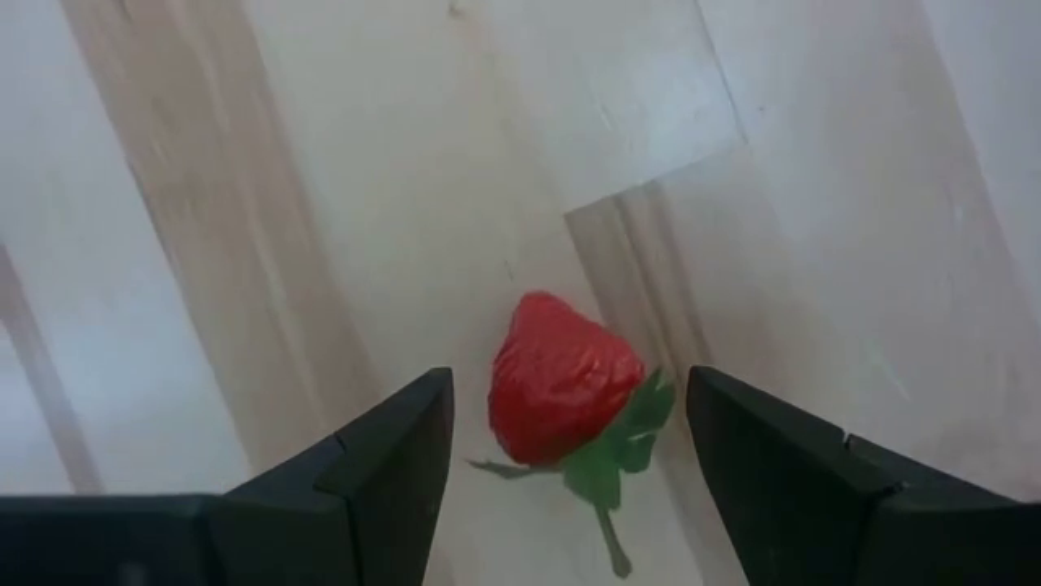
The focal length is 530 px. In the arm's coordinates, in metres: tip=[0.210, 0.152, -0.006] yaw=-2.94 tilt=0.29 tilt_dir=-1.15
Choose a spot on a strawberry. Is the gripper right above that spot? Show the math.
Strawberry: at (558, 391)
Going straight down, the gripper lands at: (574, 386)
Gap right in the picture ≈ -0.003 m
Gap up in the picture ≈ 0.004 m
Picture right, in the arm's axes = (cos(yaw), sin(yaw)) = (cos(-2.94), sin(-2.94)) = (-0.980, -0.200)
Picture up, in the arm's axes = (-sin(yaw), cos(yaw)) = (0.200, -0.980)
Move = gap right · picture right + gap up · picture up = -0.003 · (-0.980, -0.200) + 0.004 · (0.200, -0.980) = (0.004, -0.003) m
Target = tip + move = (0.210, 0.152) + (0.004, -0.003) = (0.214, 0.149) m
Length of the move = √(0.004² + (-0.003)²) = 0.005 m
Lined up (within 0.02 m)? 0.005 < 0.02, so yes
